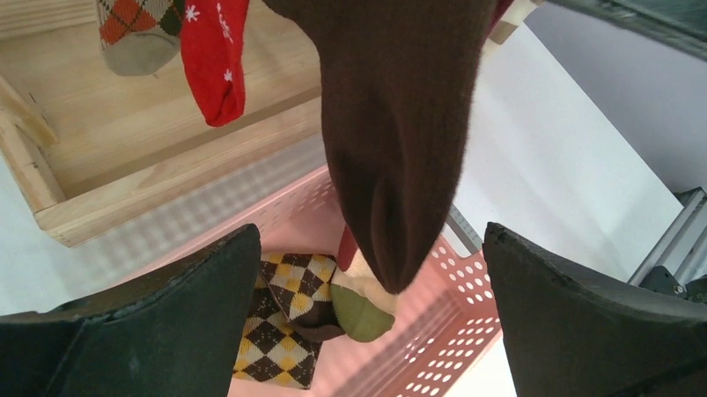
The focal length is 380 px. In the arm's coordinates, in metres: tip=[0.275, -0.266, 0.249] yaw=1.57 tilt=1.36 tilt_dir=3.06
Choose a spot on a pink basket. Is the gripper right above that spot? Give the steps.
Pink basket: pixel (408, 365)
Where the gripper would land: (297, 309)
Error right in the image: about 0.114 m
Error up in the image: about -0.043 m
Image right, in the arm's axes = (cos(yaw), sin(yaw)) = (cos(1.57), sin(1.57)) = (0.001, 1.000)
Image up, in the arm's axes = (-sin(yaw), cos(yaw)) = (-1.000, 0.001)
Move = error right * image right + error up * image up = 0.114 * (0.001, 1.000) + (-0.043) * (-1.000, 0.001) = (0.043, 0.114) m
Target = tip + move = (0.275, -0.266) + (0.043, 0.114) = (0.318, -0.152) m
Distance to move = sqrt(0.043^2 + 0.114^2) = 0.122 m
Lined up (within 0.02 m)? 0.122 >= 0.02, so no
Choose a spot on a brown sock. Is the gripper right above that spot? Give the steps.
Brown sock: pixel (395, 26)
Where the gripper would land: (297, 309)
Error right in the image: about -0.013 m (as if seen from straight overhead; perspective puts the point's pixel right of the landing spot)
Error up in the image: about 0.042 m
Image right, in the arm's axes = (cos(yaw), sin(yaw)) = (cos(1.57), sin(1.57)) = (0.001, 1.000)
Image up, in the arm's axes = (-sin(yaw), cos(yaw)) = (-1.000, 0.001)
Move = error right * image right + error up * image up = -0.013 * (0.001, 1.000) + 0.042 * (-1.000, 0.001) = (-0.042, -0.013) m
Target = tip + move = (0.275, -0.266) + (-0.042, -0.013) = (0.233, -0.279) m
Distance to move = sqrt((-0.042)^2 + (-0.013)^2) = 0.044 m
Lined up (within 0.02 m)? 0.044 >= 0.02, so no
